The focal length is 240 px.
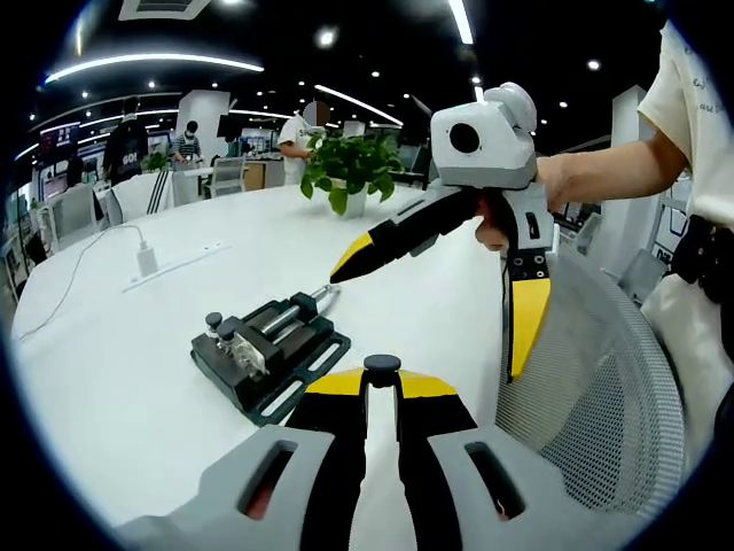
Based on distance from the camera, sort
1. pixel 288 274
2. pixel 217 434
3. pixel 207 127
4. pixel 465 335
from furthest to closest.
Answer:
pixel 207 127, pixel 288 274, pixel 465 335, pixel 217 434

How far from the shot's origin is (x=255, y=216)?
72.1cm

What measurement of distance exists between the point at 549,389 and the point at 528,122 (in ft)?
0.847

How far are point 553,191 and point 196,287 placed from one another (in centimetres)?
49.3

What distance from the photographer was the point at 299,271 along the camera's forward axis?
43.1cm

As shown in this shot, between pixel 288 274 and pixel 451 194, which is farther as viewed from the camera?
pixel 288 274

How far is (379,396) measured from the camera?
219 mm

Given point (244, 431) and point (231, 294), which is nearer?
point (244, 431)

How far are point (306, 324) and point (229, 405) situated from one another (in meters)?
0.131

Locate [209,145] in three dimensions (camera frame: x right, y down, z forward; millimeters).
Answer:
(-3576, -2658, 3844)

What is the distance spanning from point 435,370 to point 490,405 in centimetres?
7.9

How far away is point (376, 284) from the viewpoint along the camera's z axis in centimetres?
42.7

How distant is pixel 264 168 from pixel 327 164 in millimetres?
4283

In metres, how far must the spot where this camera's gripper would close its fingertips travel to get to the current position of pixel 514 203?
0.140

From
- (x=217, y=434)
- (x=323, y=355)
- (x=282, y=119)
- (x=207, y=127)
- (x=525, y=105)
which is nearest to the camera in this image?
(x=525, y=105)

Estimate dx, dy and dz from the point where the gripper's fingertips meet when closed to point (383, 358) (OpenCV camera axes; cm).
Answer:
(0.1, -1.1, 0.6)

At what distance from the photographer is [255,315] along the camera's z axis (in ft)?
0.961

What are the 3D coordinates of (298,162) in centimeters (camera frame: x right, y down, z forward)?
(-53.1, -73.9, 152.4)

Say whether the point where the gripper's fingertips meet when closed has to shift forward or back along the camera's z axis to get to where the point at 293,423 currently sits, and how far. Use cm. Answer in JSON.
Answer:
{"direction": "back", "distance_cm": 5.2}

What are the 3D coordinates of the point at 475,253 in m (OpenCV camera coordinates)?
(0.290, -0.044, 0.658)

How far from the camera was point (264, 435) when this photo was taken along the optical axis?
54mm

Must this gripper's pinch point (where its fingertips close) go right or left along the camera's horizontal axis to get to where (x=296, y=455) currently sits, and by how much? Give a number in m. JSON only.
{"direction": "left", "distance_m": 0.025}

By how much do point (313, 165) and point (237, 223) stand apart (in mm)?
304

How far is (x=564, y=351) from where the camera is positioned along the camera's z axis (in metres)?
0.207

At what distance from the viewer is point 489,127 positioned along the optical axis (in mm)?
126

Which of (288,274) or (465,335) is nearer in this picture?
(465,335)

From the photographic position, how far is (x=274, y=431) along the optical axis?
2.23 inches
